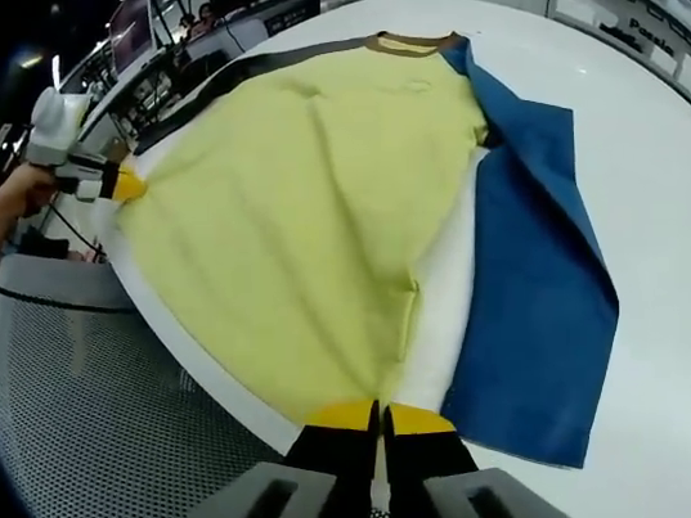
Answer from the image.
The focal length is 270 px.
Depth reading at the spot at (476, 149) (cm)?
about 17.1 centimetres
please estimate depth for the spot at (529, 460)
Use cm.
about 8.1 centimetres
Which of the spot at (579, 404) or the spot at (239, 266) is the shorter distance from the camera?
the spot at (579, 404)
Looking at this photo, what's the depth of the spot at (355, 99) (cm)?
about 22.3 centimetres
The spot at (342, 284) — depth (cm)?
about 14.6 centimetres
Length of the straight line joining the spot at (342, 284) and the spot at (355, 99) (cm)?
about 18.1 centimetres
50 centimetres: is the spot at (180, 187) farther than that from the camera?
no
